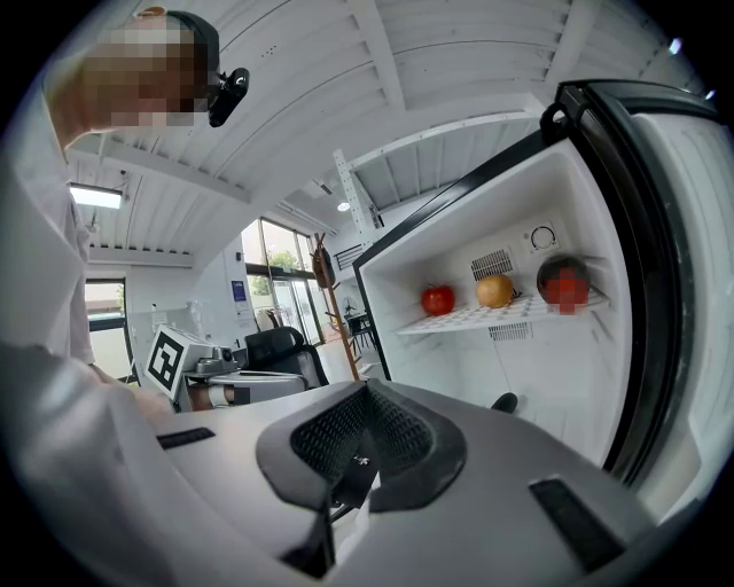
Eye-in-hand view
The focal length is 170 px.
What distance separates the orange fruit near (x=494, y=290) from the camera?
About 247 mm.
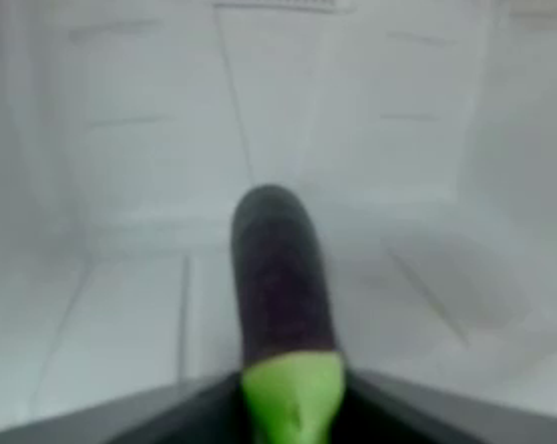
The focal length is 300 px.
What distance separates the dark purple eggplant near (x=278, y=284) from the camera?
About 102 mm.
